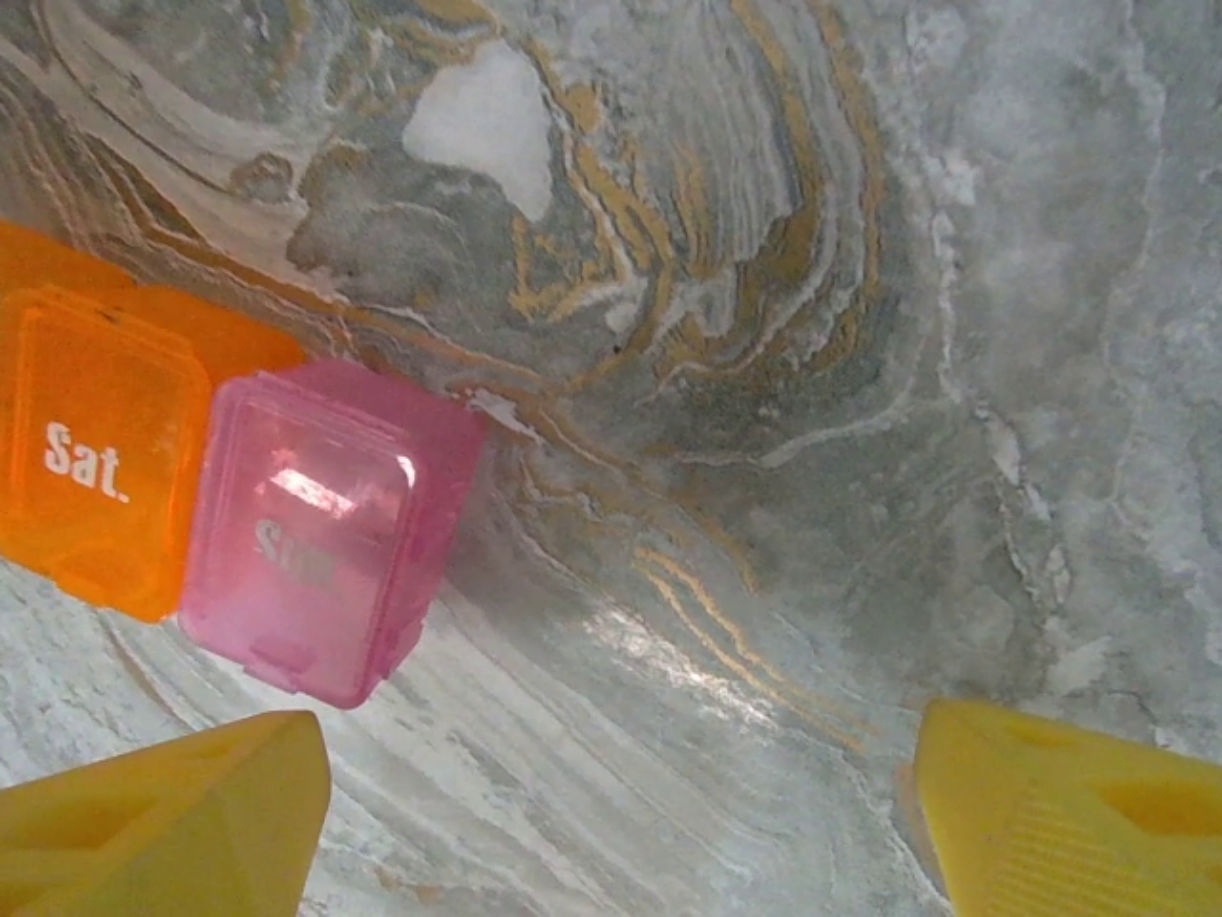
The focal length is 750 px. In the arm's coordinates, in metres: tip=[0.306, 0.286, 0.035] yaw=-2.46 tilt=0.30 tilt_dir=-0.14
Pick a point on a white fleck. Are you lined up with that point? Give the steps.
White fleck: at (482, 119)
Spot straight below the gripper: (647, 667)
Offset right in the picture ≈ -0.020 m
Offset up in the picture ≈ 0.077 m
Picture right, in the arm's axes = (cos(yaw), sin(yaw)) = (cos(-2.46), sin(-2.46)) = (-0.777, -0.630)
Picture up, in the arm's axes = (-sin(yaw), cos(yaw)) = (0.630, -0.777)
Move = offset right × picture right + offset up × picture up = -0.020 × (-0.777, -0.630) + 0.077 × (0.630, -0.777) = (0.064, -0.047) m
New position = tip + move = (0.306, 0.286) + (0.064, -0.047) = (0.370, 0.239) m
Length of the move = √(0.064² + (-0.047)²) = 0.079 m
Lined up (within 0.02 m)? 0.079 ≥ 0.02, so no
